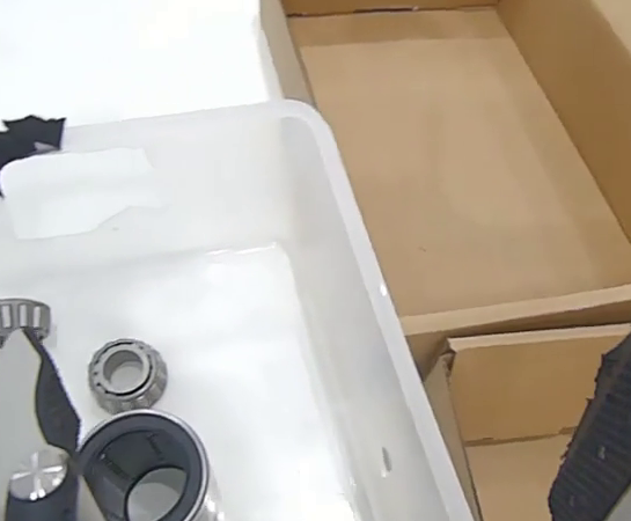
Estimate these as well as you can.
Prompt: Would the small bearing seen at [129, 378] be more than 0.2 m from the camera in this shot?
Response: Yes

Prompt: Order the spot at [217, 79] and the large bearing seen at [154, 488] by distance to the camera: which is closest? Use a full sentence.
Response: Of the spot at [217, 79] and the large bearing seen at [154, 488], the one in front from the camera's view is the large bearing seen at [154, 488].

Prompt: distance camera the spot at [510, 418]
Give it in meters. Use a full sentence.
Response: In camera coordinates, the spot at [510, 418] has a depth of 0.263 m.

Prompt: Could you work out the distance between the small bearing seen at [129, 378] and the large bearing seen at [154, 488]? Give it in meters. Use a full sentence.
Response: The segment joining the small bearing seen at [129, 378] and the large bearing seen at [154, 488] has a length of 0.071 m.

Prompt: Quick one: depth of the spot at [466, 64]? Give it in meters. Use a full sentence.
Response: The estimated depth of the spot at [466, 64] from the camera is 0.431 m.

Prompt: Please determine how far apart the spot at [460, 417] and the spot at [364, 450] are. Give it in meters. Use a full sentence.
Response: In the real scene, the spot at [460, 417] and the spot at [364, 450] are separated by 0.049 m, point to point.

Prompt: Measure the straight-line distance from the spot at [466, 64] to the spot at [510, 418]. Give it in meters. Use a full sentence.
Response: The real-world distance between the spot at [466, 64] and the spot at [510, 418] is approximately 0.284 m.

